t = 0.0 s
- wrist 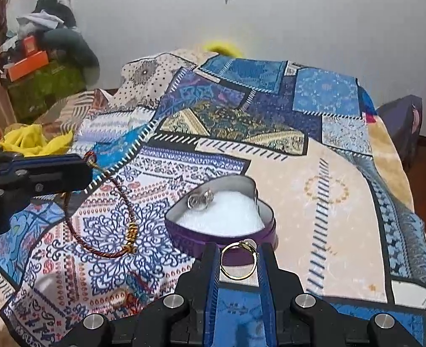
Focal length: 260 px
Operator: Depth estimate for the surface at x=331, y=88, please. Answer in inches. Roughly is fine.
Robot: 26
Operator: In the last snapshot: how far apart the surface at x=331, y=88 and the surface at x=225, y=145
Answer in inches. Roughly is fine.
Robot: 19
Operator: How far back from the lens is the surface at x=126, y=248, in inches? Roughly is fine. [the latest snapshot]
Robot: 10
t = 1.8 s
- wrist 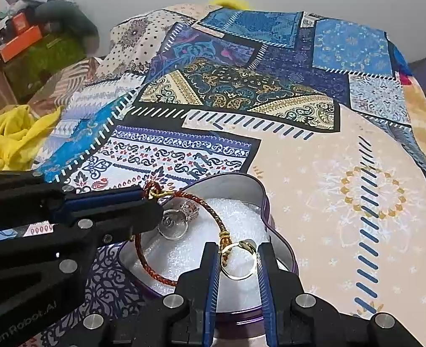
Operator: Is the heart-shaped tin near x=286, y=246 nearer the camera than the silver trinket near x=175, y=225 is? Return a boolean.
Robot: True
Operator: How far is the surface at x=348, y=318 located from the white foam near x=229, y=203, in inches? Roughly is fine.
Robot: 5
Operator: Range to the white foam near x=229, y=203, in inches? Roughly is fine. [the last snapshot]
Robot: 7
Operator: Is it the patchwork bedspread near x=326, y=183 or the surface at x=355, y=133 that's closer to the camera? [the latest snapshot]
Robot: patchwork bedspread near x=326, y=183
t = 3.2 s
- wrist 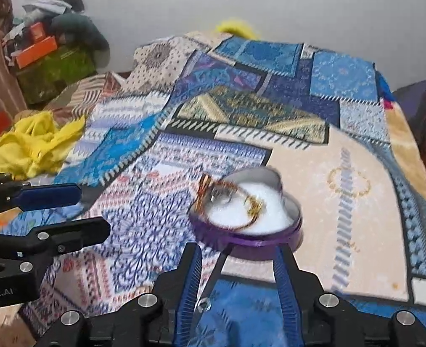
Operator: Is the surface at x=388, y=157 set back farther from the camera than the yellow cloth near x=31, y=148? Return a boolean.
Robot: False
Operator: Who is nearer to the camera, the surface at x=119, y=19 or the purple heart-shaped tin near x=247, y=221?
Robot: purple heart-shaped tin near x=247, y=221
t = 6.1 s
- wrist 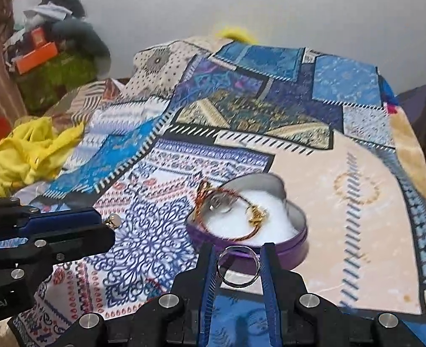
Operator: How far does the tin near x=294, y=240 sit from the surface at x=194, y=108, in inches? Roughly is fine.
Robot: 12
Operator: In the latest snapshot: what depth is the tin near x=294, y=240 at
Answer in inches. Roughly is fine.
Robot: 7
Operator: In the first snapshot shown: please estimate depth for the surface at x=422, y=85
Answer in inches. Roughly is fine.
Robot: 45
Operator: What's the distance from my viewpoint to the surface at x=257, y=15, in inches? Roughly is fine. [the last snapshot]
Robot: 48
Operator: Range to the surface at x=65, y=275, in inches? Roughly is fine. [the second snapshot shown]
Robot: 3
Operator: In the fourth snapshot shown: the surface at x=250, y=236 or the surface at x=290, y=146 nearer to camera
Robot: surface at x=250, y=236
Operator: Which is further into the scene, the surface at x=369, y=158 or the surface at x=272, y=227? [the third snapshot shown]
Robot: surface at x=369, y=158
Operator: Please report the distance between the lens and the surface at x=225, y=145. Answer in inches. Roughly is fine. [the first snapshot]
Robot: 15
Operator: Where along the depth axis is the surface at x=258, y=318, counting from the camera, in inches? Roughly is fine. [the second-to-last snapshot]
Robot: 7
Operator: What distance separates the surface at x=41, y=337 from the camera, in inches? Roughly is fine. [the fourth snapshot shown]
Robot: 6
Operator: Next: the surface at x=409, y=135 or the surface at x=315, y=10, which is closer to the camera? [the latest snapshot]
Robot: surface at x=409, y=135
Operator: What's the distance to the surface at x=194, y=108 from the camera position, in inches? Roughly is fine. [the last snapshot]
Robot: 16
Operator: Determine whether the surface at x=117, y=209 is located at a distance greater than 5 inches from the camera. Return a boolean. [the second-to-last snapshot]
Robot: True
